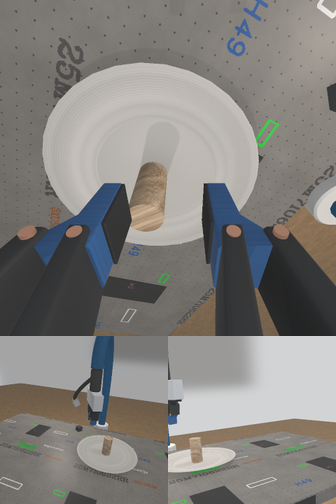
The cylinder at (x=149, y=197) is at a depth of 18.5 cm.
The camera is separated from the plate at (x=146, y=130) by 22.3 cm.
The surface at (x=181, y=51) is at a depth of 18.3 cm.
